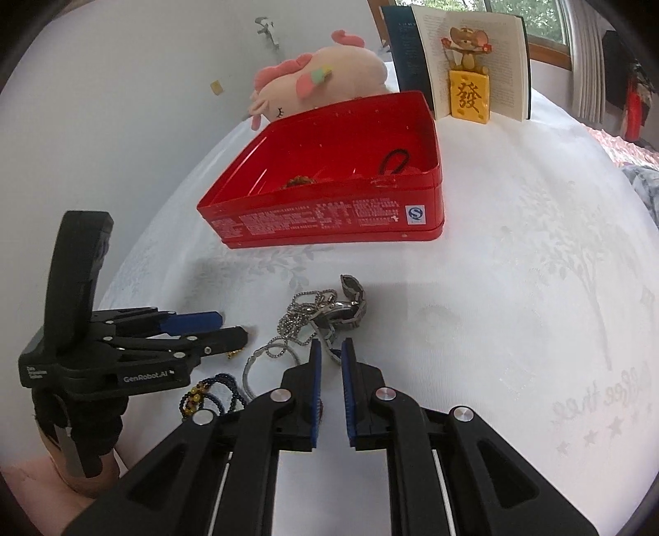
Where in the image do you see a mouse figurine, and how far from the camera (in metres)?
(470, 86), 0.263 metres

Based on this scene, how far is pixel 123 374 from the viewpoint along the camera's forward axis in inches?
3.58

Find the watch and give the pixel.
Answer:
[346,307]

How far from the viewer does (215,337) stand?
16.3 centimetres

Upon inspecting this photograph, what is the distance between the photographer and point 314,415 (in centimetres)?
7.3

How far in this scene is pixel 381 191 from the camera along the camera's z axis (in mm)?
174

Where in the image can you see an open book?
(506, 69)

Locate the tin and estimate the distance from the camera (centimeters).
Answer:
[329,222], 21.6 centimeters

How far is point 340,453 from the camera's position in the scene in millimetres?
133

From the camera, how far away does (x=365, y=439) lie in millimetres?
66

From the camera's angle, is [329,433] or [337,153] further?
[337,153]

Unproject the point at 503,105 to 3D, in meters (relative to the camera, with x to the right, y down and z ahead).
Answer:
(0.310, -0.311, 0.284)

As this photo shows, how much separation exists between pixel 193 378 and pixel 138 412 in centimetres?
10.7

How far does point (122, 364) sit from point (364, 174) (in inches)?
11.90

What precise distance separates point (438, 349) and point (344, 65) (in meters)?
0.496

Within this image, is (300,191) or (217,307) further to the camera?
(217,307)

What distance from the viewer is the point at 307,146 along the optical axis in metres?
0.387

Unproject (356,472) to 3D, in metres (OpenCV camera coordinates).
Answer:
(0.017, 0.117, 0.122)

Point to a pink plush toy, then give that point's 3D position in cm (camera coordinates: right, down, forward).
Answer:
(321, 83), at (-1.2, -36.5, 36.2)

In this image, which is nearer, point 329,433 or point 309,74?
point 329,433

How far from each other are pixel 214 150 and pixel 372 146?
55.6 centimetres

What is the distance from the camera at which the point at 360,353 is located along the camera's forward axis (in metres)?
0.170
